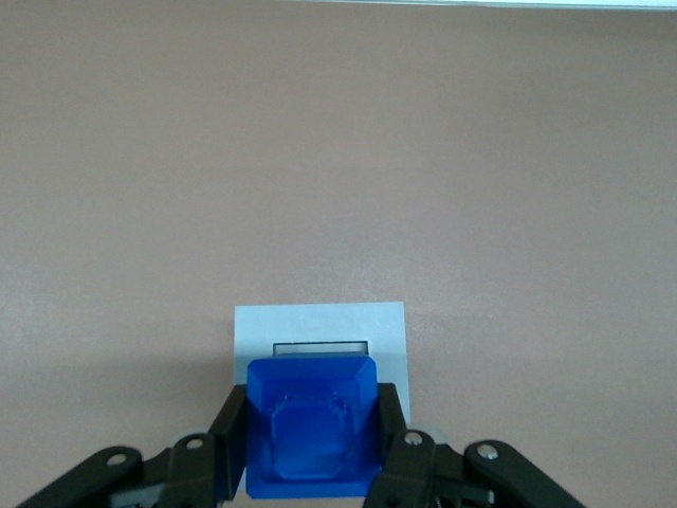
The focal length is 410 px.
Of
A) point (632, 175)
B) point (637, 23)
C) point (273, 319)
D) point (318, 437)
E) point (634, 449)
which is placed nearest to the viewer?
point (318, 437)

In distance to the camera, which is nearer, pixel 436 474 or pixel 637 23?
pixel 436 474

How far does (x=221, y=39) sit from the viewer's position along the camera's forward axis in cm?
33.9

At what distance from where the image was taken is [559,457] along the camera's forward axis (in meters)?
0.284

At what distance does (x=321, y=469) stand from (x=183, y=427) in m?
0.183

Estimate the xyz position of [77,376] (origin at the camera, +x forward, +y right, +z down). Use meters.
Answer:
(0.280, -0.184, 0.084)

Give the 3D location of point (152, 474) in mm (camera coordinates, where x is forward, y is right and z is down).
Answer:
(101, -48, 55)

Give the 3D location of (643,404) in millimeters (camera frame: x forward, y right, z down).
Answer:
(295, 219, 110)

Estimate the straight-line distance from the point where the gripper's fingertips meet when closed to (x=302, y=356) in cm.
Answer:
1.6

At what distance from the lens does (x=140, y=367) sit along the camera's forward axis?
0.283m

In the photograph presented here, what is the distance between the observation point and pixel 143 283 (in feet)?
0.968

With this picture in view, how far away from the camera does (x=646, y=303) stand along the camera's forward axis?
12.21 inches

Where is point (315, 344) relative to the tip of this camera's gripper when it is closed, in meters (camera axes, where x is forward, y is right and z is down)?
(0.064, -0.005, -0.005)

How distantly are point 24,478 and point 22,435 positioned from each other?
0.089ft

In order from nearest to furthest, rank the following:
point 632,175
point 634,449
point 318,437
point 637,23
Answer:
1. point 318,437
2. point 634,449
3. point 632,175
4. point 637,23

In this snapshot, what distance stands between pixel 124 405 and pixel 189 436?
0.210m

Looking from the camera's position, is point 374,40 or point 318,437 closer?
point 318,437

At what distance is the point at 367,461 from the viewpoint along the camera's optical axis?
13.7cm

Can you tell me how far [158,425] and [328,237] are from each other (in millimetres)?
177

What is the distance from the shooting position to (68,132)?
315 mm

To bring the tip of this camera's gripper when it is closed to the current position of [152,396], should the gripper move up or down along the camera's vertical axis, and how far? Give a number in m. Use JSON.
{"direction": "down", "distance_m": 0.045}

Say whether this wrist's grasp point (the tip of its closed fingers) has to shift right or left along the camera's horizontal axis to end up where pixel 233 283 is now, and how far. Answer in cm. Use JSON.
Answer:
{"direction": "left", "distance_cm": 7.1}

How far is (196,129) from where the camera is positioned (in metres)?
0.321

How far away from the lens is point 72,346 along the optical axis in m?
0.284

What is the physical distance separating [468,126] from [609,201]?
12.9 centimetres

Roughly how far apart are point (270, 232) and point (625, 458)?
0.303 m

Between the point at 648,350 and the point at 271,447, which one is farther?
the point at 648,350
